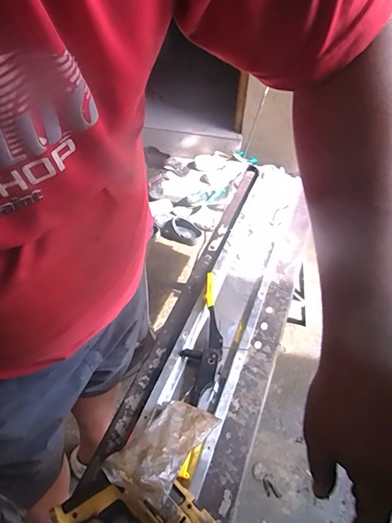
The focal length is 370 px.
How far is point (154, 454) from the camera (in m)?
0.604
